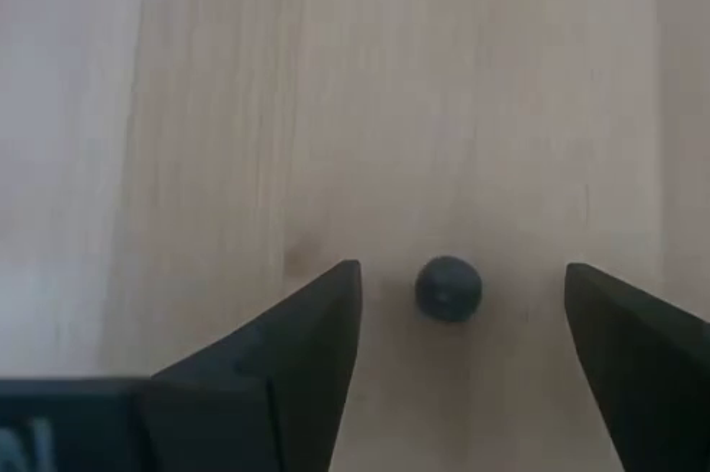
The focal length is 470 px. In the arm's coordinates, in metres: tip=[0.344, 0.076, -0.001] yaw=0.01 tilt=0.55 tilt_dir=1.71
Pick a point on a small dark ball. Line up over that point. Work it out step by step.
Small dark ball: at (450, 285)
Going straight down, the gripper lands at: (470, 289)
Error right in the image ≈ -0.005 m
Error up in the image ≈ 0.001 m
Image right, in the arm's axes = (cos(yaw), sin(yaw)) = (cos(0.01), sin(0.01)) = (1.000, 0.010)
Image up, in the arm's axes = (-sin(yaw), cos(yaw)) = (-0.010, 1.000)
Move = error right * image right + error up * image up = -0.005 * (1.000, 0.010) + 0.001 * (-0.010, 1.000) = (-0.005, 0.001) m
Goal = tip + move = (0.344, 0.076) + (-0.005, 0.001) = (0.339, 0.077) m
Length of the move = sqrt((-0.005)^2 + 0.001^2) = 0.005 m
Lined up to begin with (within 0.02 m)? 0.005 < 0.02, so yes
